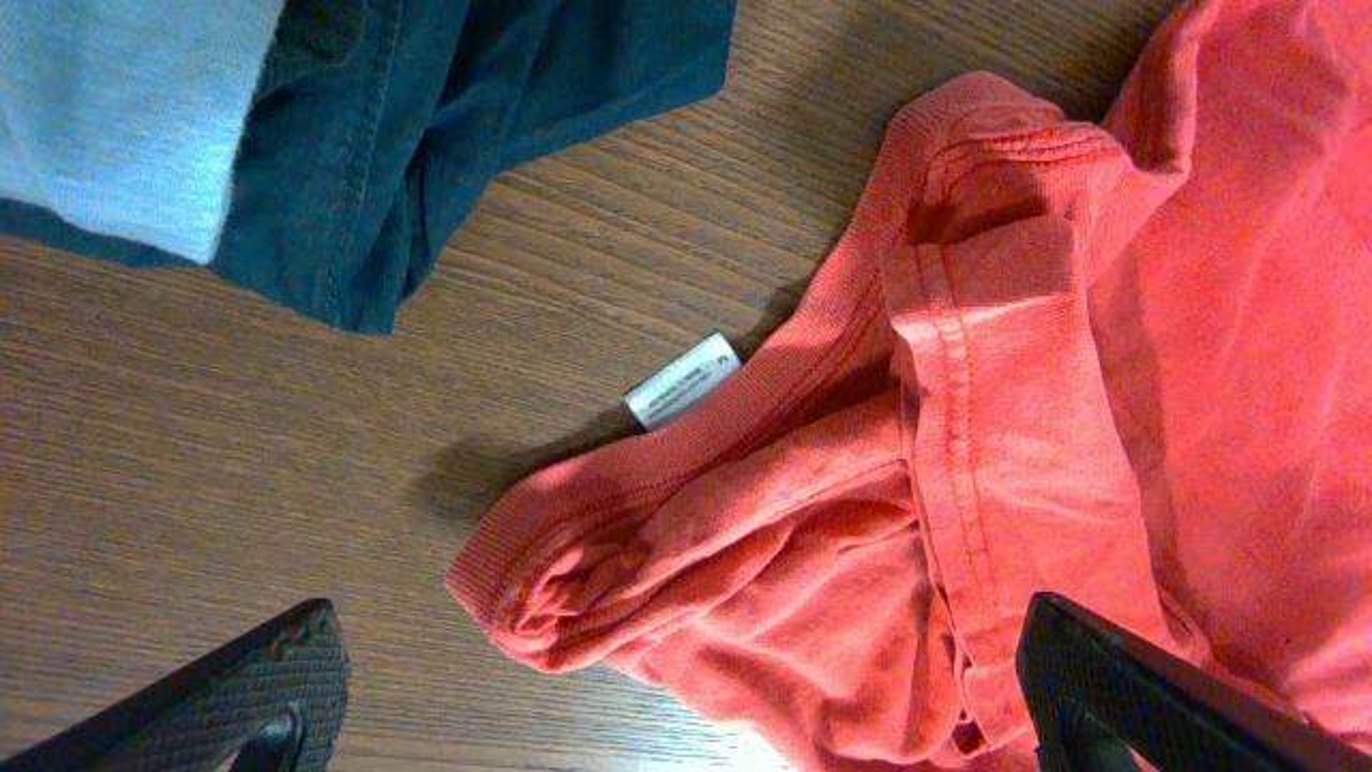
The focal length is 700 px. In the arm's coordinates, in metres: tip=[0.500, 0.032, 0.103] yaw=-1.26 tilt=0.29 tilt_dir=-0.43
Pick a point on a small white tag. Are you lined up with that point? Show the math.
Small white tag: pixel (665, 397)
Spot straight below the gripper: (612, 414)
Offset right in the image ≈ 0.015 m
Offset up in the image ≈ 0.005 m
Image right, in the arm's axes = (cos(yaw), sin(yaw)) = (cos(-1.26), sin(-1.26)) = (0.306, -0.952)
Image up, in the arm's axes = (-sin(yaw), cos(yaw)) = (0.952, 0.306)
Move = offset right · image right + offset up · image up = 0.015 · (0.306, -0.952) + 0.005 · (0.952, 0.306) = (0.009, -0.013) m
Target = tip + move = (0.500, 0.032) + (0.009, -0.013) = (0.509, 0.019) m
Distance to move = √(0.009² + (-0.013)²) = 0.016 m
Lined up (within 0.02 m)? 0.016 < 0.02, so yes
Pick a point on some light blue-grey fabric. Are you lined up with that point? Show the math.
Light blue-grey fabric: pixel (125, 71)
Spot straight below the gripper: (612, 414)
Offset right in the image ≈ -0.074 m
Offset up in the image ≈ 0.074 m
Image right, in the arm's axes = (cos(yaw), sin(yaw)) = (cos(-1.26), sin(-1.26)) = (0.306, -0.952)
Image up, in the arm's axes = (-sin(yaw), cos(yaw)) = (0.952, 0.306)
Move = offset right · image right + offset up · image up = -0.074 · (0.306, -0.952) + 0.074 · (0.952, 0.306) = (0.048, 0.093) m
Target = tip + move = (0.500, 0.032) + (0.048, 0.093) = (0.548, 0.125) m
Distance to move = √(0.048² + 0.093²) = 0.105 m
Lined up (within 0.02 m)? 0.105 ≥ 0.02, so no
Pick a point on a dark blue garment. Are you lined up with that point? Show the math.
Dark blue garment: pixel (421, 93)
Spot straight below the gripper: (612, 414)
Offset right in the image ≈ -0.040 m
Offset up in the image ≈ 0.079 m
Image right, in the arm's axes = (cos(yaw), sin(yaw)) = (cos(-1.26), sin(-1.26)) = (0.306, -0.952)
Image up, in the arm's axes = (-sin(yaw), cos(yaw)) = (0.952, 0.306)
Move = offset right · image right + offset up · image up = -0.040 · (0.306, -0.952) + 0.079 · (0.952, 0.306) = (0.063, 0.062) m
Target = tip + move = (0.500, 0.032) + (0.063, 0.062) = (0.563, 0.094) m
Distance to move = √(0.063² + 0.062²) = 0.088 m
Lined up (within 0.02 m)? 0.088 ≥ 0.02, so no
